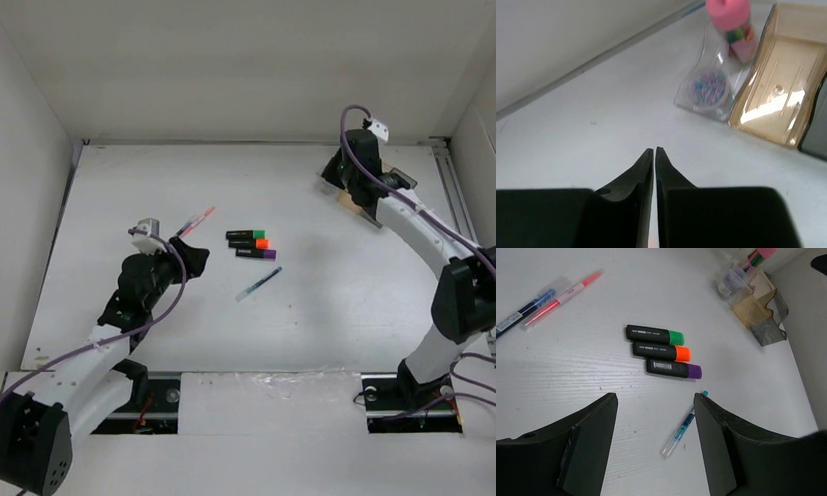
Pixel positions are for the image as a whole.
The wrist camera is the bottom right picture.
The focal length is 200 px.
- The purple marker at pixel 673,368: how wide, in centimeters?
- Close to 2.4 centimeters.
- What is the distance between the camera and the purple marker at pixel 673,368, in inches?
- Close to 12.8 inches.
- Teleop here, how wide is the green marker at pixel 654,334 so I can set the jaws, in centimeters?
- 2.5 centimeters
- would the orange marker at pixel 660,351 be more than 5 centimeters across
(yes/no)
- no
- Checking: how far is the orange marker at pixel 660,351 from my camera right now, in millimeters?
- I'd estimate 319 millimeters.
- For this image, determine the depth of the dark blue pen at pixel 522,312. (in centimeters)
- Its depth is about 22.3 centimeters.
